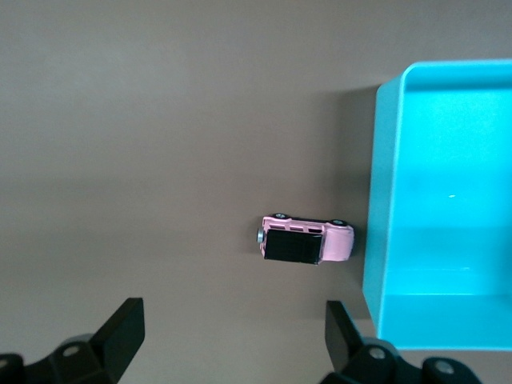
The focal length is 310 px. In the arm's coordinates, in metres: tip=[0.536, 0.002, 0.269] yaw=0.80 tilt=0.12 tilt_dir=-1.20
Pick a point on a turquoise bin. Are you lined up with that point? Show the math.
Turquoise bin: at (438, 283)
Going straight down, the gripper lands at: (258, 191)
Error right in the image ~ 0.265 m
Error up in the image ~ -0.142 m
Image right, in the arm's axes = (cos(yaw), sin(yaw)) = (cos(0.80), sin(0.80)) = (0.697, 0.717)
Image up, in the arm's axes = (-sin(yaw), cos(yaw)) = (-0.717, 0.697)
Move = error right * image right + error up * image up = 0.265 * (0.697, 0.717) + (-0.142) * (-0.717, 0.697) = (0.287, 0.091) m
Goal = tip + move = (0.536, 0.002) + (0.287, 0.091) = (0.823, 0.093) m
Length of the move = sqrt(0.287**2 + 0.091**2) = 0.301 m
Lined up (within 0.02 m)? 0.301 >= 0.02, so no
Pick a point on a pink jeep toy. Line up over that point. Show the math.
Pink jeep toy: at (286, 239)
Going straight down, the gripper lands at: (258, 191)
Error right in the image ~ 0.038 m
Error up in the image ~ -0.055 m
Image right, in the arm's axes = (cos(yaw), sin(yaw)) = (cos(0.80), sin(0.80)) = (0.697, 0.717)
Image up, in the arm's axes = (-sin(yaw), cos(yaw)) = (-0.717, 0.697)
Move = error right * image right + error up * image up = 0.038 * (0.697, 0.717) + (-0.055) * (-0.717, 0.697) = (0.066, -0.011) m
Goal = tip + move = (0.536, 0.002) + (0.066, -0.011) = (0.602, -0.009) m
Length of the move = sqrt(0.066**2 + (-0.011)**2) = 0.067 m
Lined up before the move (within 0.02 m)? 0.067 >= 0.02, so no
